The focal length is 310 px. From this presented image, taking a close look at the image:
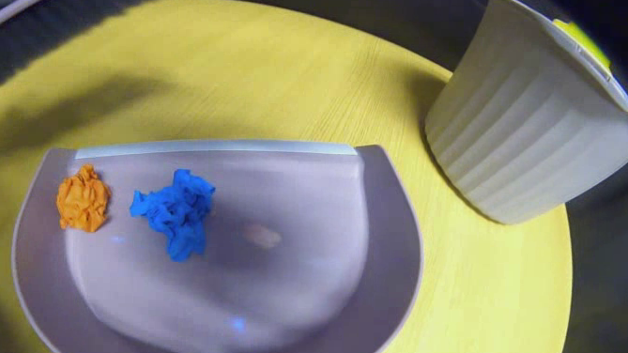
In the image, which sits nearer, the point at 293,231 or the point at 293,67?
the point at 293,231

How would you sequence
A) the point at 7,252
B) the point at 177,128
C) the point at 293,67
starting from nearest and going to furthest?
the point at 7,252
the point at 177,128
the point at 293,67

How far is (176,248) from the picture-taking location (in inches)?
5.55

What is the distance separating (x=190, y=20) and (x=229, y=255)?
1.335ft

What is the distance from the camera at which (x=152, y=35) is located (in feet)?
1.061

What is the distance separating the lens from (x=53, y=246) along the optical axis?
0.372 ft

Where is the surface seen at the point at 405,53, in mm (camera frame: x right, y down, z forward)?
(156, -224, 427)

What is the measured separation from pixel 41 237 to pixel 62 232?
0.058 feet

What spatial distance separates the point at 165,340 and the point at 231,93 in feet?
0.755

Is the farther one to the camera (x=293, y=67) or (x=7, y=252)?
(x=293, y=67)

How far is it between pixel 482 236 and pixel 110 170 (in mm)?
281

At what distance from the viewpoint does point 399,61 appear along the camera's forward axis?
0.396 metres

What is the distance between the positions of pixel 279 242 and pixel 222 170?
0.192 ft

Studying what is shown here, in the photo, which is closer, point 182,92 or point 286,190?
point 286,190

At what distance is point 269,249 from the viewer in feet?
0.508

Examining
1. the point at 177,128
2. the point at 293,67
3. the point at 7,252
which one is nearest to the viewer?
the point at 7,252

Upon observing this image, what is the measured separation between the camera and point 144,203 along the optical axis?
0.146m

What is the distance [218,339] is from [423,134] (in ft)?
0.870

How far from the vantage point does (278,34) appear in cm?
36.7

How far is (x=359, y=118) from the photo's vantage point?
0.272 meters

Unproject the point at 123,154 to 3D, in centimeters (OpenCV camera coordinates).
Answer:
(-11.0, -2.1, 15.4)

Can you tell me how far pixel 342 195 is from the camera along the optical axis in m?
0.182

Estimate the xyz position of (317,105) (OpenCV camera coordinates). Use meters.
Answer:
(0.007, -0.074, 0.271)
